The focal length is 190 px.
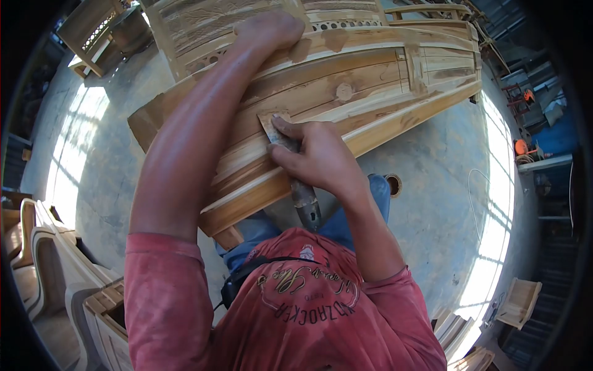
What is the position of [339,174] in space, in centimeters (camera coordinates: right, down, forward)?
(5.0, -2.3, 20.9)

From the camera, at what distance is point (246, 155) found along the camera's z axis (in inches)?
11.43

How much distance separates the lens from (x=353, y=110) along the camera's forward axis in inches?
12.58

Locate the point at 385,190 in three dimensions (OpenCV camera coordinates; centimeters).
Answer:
(29.0, -1.3, 56.1)

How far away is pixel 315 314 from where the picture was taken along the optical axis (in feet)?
0.771

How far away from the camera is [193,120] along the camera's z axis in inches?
5.59

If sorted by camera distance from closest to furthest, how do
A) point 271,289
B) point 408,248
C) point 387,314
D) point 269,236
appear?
point 387,314, point 271,289, point 269,236, point 408,248

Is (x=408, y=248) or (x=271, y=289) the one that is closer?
(x=271, y=289)

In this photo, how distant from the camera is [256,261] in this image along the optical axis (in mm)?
462

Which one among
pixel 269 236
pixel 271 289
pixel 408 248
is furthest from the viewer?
pixel 408 248

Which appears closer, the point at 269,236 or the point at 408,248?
the point at 269,236

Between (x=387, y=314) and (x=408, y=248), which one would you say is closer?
(x=387, y=314)

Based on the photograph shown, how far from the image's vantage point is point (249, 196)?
0.317 meters

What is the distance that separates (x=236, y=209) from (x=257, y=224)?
220 millimetres

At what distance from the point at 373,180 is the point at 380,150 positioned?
403 mm

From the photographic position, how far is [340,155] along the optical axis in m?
0.210

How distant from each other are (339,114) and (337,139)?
12.6 centimetres

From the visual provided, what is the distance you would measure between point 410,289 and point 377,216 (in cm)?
15.7

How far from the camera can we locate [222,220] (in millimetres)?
322

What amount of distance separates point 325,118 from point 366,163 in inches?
24.46

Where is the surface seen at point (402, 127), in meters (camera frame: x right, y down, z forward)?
(0.250, -0.154, 0.371)

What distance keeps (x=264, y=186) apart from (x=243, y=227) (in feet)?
0.775

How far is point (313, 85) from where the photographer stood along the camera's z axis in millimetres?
269
